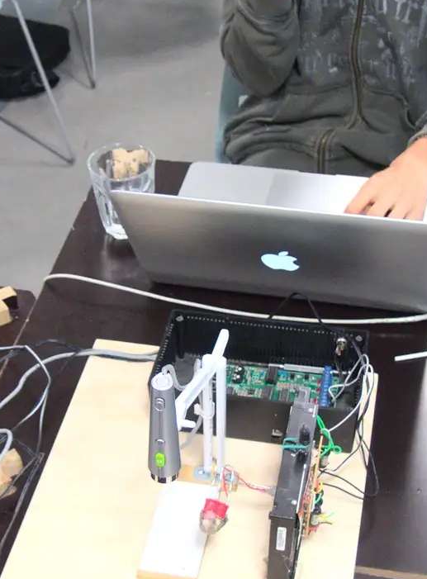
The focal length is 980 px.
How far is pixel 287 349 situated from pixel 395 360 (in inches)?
5.3

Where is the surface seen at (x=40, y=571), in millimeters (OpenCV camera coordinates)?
(-163, 266, 927)

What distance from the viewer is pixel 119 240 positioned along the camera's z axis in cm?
130

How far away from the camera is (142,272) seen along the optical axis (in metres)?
1.25

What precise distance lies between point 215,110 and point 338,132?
1.36 m

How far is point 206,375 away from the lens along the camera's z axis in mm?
842

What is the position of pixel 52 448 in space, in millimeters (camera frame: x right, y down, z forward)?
(-172, 169, 1045)

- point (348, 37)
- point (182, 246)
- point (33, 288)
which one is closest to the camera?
point (182, 246)

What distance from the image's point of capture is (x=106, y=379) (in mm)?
1112

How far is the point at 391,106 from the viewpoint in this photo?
5.21ft

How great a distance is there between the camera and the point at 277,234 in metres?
1.08

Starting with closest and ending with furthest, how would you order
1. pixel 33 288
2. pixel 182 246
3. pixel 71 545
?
pixel 71 545 < pixel 182 246 < pixel 33 288

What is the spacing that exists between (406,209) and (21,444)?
52cm

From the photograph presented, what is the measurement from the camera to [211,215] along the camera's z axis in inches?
42.1

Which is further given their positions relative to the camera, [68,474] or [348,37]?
[348,37]

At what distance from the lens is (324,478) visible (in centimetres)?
100

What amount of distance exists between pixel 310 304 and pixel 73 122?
187 cm

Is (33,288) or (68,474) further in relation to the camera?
(33,288)

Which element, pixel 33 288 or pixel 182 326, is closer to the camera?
pixel 182 326

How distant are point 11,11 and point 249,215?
2550 millimetres

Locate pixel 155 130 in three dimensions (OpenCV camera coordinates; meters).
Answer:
(-0.17, -0.46, 2.85)

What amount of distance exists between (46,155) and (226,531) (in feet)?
6.55

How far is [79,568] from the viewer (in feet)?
3.04
